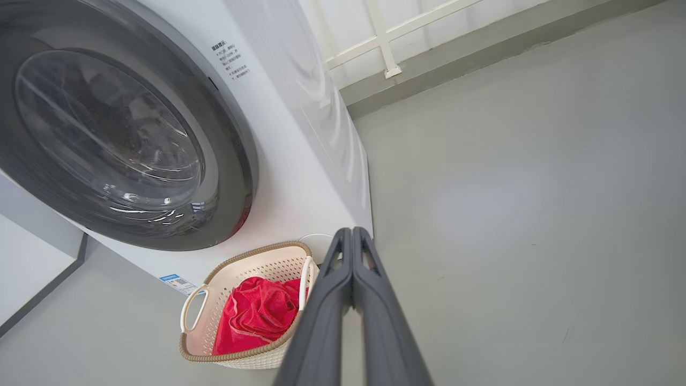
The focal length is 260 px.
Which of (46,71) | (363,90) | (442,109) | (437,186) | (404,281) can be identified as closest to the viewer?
(46,71)

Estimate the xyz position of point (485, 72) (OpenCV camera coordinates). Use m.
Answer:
(0.598, -0.583, 1.063)

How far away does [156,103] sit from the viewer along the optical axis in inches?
15.95

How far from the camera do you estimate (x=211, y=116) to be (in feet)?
1.200

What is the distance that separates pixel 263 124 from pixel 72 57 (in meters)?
0.270

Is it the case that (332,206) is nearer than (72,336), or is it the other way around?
(332,206)

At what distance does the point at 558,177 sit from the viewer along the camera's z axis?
593 mm

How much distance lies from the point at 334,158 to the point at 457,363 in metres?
0.442

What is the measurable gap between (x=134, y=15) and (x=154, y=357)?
0.858 m

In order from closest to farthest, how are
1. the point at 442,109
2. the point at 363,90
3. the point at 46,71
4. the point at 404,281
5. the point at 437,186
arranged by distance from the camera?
1. the point at 46,71
2. the point at 404,281
3. the point at 437,186
4. the point at 442,109
5. the point at 363,90

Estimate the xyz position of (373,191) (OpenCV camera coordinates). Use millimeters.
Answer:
(105, -70, 844)

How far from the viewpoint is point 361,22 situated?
1168mm

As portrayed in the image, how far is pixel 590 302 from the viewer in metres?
0.412

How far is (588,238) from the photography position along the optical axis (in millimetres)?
479

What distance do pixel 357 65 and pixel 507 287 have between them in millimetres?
1218

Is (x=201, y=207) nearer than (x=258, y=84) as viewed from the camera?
No

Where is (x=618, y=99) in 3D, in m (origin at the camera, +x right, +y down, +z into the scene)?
(0.756, -0.310, 0.671)

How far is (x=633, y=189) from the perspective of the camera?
499 millimetres

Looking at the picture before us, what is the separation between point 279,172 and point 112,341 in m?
0.965

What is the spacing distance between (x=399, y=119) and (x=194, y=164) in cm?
85.6

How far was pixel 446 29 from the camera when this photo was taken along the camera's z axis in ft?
4.021

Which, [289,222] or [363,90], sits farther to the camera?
[363,90]

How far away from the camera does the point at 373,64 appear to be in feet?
4.240
